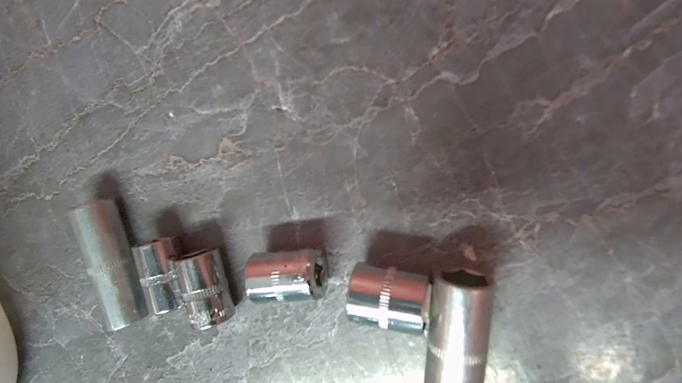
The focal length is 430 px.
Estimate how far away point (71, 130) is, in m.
0.176
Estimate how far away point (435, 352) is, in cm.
13.9
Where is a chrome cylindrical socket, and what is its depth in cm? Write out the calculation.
Position in the image: (462, 292)
Edge pixels: (427, 347), (487, 352)
Span in the image = √((487 - 427)² + (352 - 347)²) = 60 px
Real span ≈ 1.9 cm
Depth = focal length × real span / span in the image = 430 × 1.9 / 60 = 13.6 cm
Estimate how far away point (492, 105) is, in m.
0.137
